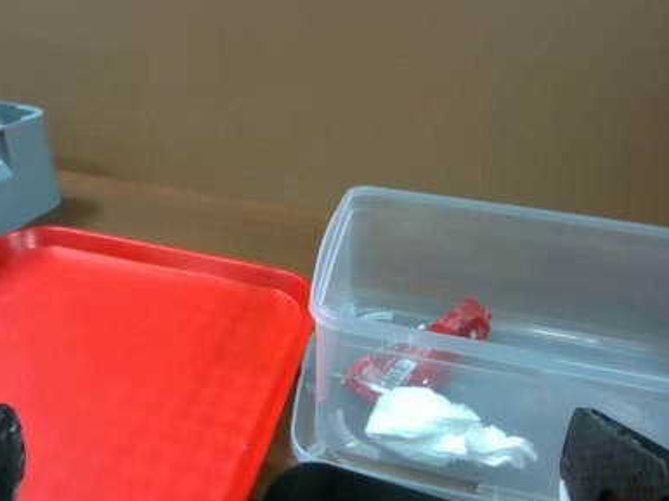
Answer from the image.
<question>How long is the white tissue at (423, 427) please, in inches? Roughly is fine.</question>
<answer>3 inches</answer>
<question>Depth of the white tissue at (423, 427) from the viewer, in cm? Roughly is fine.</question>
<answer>30 centimetres</answer>
